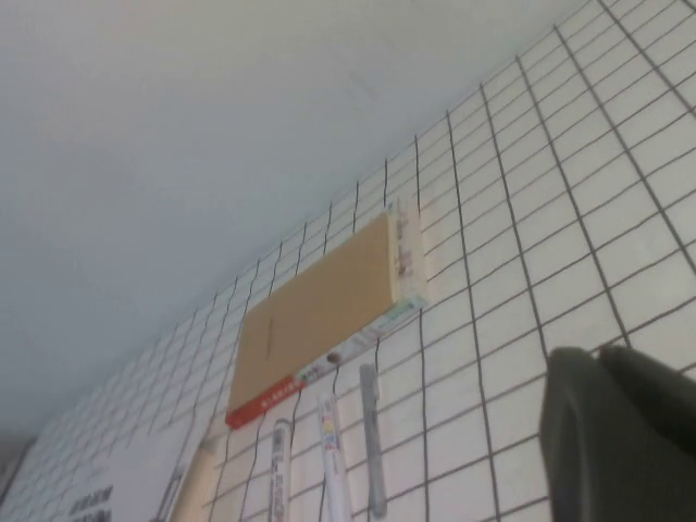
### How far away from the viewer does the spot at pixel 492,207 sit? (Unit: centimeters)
55.9

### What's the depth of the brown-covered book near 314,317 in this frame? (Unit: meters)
0.632

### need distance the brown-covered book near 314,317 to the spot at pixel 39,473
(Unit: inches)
25.2

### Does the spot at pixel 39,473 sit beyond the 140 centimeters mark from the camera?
No

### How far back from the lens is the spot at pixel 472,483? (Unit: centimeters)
38.3

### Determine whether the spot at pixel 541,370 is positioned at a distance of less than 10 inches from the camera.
No

